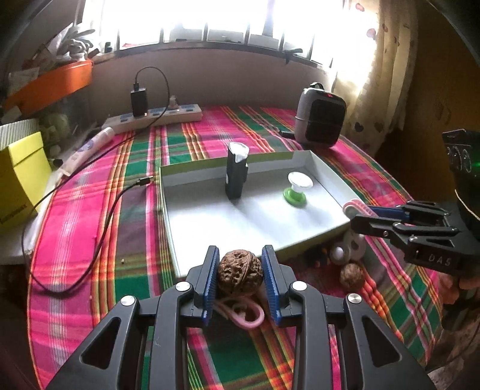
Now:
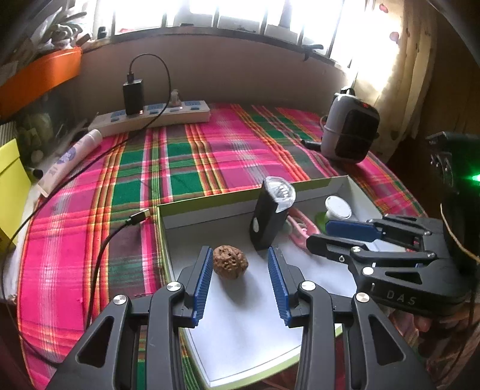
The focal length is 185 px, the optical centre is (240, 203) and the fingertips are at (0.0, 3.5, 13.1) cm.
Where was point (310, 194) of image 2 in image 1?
[274, 165]
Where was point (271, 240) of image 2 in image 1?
[239, 190]
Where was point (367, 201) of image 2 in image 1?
[332, 173]
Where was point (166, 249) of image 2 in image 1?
[164, 197]
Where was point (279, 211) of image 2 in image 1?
[238, 161]
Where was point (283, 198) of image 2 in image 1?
[239, 150]
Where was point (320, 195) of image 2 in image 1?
[286, 167]
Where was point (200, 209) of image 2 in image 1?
[189, 171]
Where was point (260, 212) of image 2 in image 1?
[228, 167]
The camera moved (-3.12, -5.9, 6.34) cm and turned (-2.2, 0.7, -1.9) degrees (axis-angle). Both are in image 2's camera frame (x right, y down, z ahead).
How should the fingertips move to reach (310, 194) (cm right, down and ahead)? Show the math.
Same point in image 1: (274, 165)
Lens distortion: small
With the camera's turn undone = (274, 165) rotated by (2.2, -0.7, 1.9) degrees = (273, 159)
Disparity in x = 273 - 310 = -37 px
Pixels from centre = 273 - 240 = 33 px
Depth = (focal length * move right - pixels from centre * move ahead) / disparity = (185 * (-3.12) - 33 * 6.34) / (-37) = (-577.2 - 209.22) / (-37) = -786.42 / (-37) = 21.3 cm
Right of the camera ~ 8.4 cm
Down from the camera ~ -1.2 cm
From the fingertips = (right, down, depth) - fingertips = (8.4, -1.2, 21.3) - (0.0, 3.5, 13.1) = (8.4, -4.7, 8.2) cm
Between the fingers? no
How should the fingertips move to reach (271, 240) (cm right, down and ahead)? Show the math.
Same point in image 1: (239, 190)
Lens distortion: small
With the camera's turn undone = (239, 190) rotated by (2.2, -0.7, 1.9) degrees = (237, 183)
Disparity in y = 183 - 240 = -57 px
Pixels from centre = 183 - 203 = -20 px
Depth = (focal length * move down - pixels from centre * move ahead) / disparity = (185 * (-5.9) - (-20) * 6.34) / (-57) = (-1091.5 - (-126.8)) / (-57) = -964.7 / (-57) = 16.9 cm
Right of the camera = (x - centre x) * depth / focal length = (271 - 240) * 16.9 / 185 = 2.8 cm
Down from the camera = (y - centre y) * depth / focal length = (240 - 203) * 16.9 / 185 = 3.4 cm
From the fingertips = (right, down, depth) - fingertips = (2.8, 3.4, 16.9) - (0.0, 3.5, 13.1) = (2.8, -0.1, 3.8) cm
Between the fingers? no
